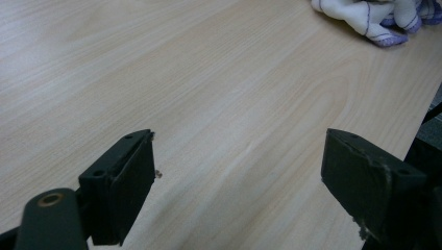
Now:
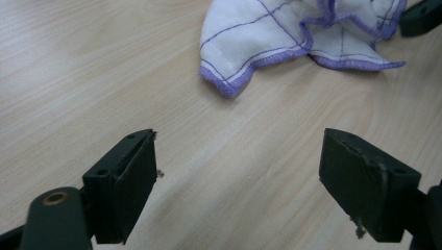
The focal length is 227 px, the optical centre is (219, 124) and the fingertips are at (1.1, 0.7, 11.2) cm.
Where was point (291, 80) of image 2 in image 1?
[274, 65]
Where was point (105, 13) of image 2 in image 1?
[94, 2]
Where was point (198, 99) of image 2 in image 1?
[184, 83]
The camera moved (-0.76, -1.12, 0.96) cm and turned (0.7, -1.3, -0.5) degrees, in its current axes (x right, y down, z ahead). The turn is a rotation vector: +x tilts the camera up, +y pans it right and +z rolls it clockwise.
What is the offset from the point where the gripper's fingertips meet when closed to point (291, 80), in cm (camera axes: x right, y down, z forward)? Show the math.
Match in image 1: (274, 65)
Lens distortion: small
With the camera's turn undone = (274, 65) rotated by (-0.7, 1.3, 0.5) degrees = (280, 68)
Parallax in y = 68 - 80 = -12 px
Pixels from centre = 68 - 124 = -56 px
Depth = (focal length × move down - pixels from centre × move ahead) / parallax = (227 × (-1.12) - (-56) × 0.96) / (-12) = (-254.24 - (-53.76)) / (-12) = -200.48 / (-12) = 16.7 cm
Right of the camera = (x - centre x) × depth / focal length = (291 - 219) × 16.7 / 227 = 5.3 cm
Down from the camera = (y - centre y) × depth / focal length = (80 - 124) × 16.7 / 227 = -3.2 cm
From the fingertips = (right, down, depth) - fingertips = (5.3, -3.2, 16.7) - (1.1, 0.7, 11.2) = (4.2, -3.9, 5.5) cm
Is that point where the fingertips would close? no
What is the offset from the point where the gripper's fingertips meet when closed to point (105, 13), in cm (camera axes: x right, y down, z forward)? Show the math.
Match in image 1: (94, 2)
Lens distortion: small
With the camera's turn undone = (94, 2) rotated by (-0.7, 1.3, 0.5) degrees = (102, 6)
Parallax in y = 6 - 13 = -7 px, too small to triangulate
Depth ≈ 20.1 cm
Right of the camera ≈ -10.2 cm
Down from the camera ≈ -10.0 cm
From the fingertips = (right, down, depth) - fingertips = (-10.2, -10.0, 20.1) - (1.1, 0.7, 11.2) = (-11.3, -10.7, 8.9) cm
Is that point where the fingertips would close? no
